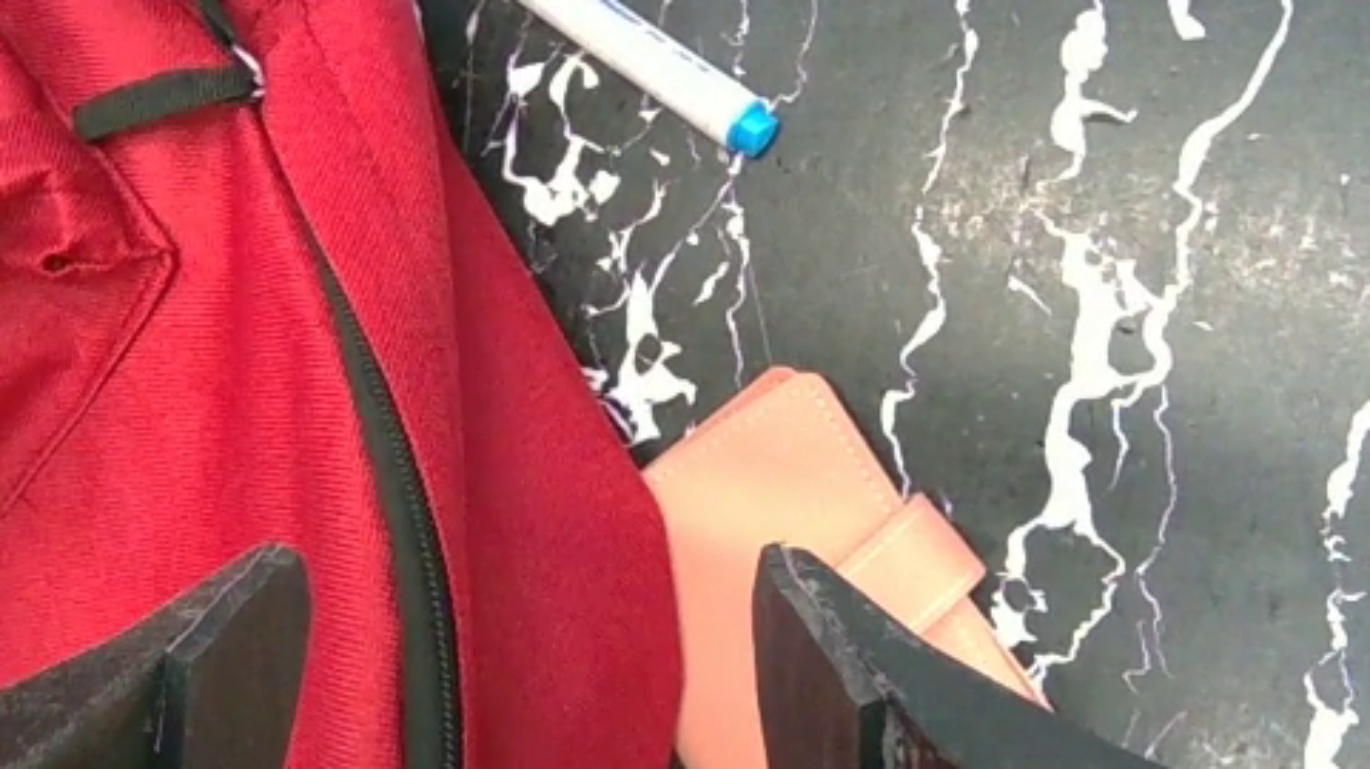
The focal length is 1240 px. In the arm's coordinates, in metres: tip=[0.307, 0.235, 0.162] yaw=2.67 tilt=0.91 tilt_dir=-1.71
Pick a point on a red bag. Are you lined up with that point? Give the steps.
Red bag: at (112, 337)
Going straight down, the gripper lands at: (776, 493)
Offset right in the picture ≈ -0.140 m
Offset up in the picture ≈ 0.035 m
Picture right, in the arm's axes = (cos(yaw), sin(yaw)) = (cos(2.67), sin(2.67)) = (-0.891, 0.454)
Picture up, in the arm's axes = (-sin(yaw), cos(yaw)) = (-0.454, -0.891)
Move = offset right × picture right + offset up × picture up = -0.140 × (-0.891, 0.454) + 0.035 × (-0.454, -0.891) = (0.109, -0.095) m
New position = tip + move = (0.307, 0.235) + (0.109, -0.095) = (0.416, 0.140) m
Distance to move = √(0.109² + (-0.095)²) = 0.145 m
Lined up (within 0.02 m)? 0.145 ≥ 0.02, so no
